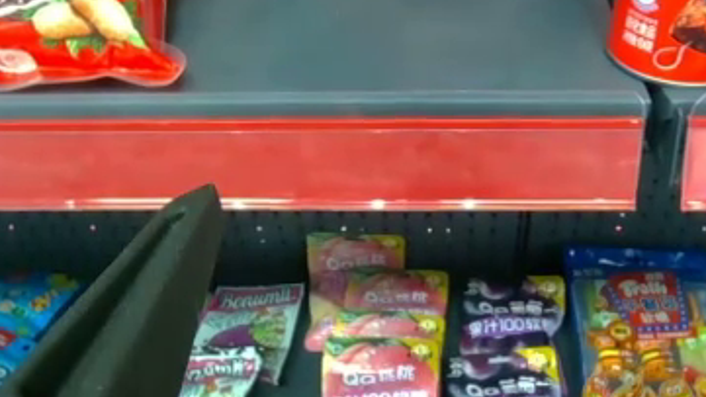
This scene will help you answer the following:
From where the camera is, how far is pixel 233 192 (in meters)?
0.28

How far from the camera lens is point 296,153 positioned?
0.27 m

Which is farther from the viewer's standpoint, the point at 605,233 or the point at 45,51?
the point at 605,233

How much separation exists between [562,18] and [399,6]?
85 mm

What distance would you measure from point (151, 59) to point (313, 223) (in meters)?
0.44

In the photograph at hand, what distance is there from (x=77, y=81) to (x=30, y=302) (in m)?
0.53

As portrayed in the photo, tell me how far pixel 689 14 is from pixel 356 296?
1.654 ft

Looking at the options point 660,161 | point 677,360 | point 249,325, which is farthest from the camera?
point 249,325

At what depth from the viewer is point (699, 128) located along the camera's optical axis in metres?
0.25

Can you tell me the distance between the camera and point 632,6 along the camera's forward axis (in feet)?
0.88

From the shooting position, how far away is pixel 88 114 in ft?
0.96

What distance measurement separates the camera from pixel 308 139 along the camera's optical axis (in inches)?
10.69

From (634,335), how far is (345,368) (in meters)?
0.28

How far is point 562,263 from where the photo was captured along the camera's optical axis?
693 millimetres

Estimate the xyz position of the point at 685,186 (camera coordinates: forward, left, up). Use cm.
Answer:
(25.6, -14.1, 0.5)

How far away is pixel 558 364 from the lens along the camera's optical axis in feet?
1.97

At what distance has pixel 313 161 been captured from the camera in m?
0.27

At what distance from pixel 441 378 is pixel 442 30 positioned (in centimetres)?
39.8

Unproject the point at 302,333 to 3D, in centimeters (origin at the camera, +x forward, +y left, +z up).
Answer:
(68.7, 5.1, -14.6)

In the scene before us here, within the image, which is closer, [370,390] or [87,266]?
[370,390]

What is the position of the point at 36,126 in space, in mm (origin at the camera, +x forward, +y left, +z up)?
(293, 133, 30)

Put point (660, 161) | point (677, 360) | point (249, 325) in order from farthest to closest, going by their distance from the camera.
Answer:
point (249, 325) → point (677, 360) → point (660, 161)

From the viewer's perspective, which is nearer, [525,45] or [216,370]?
[525,45]
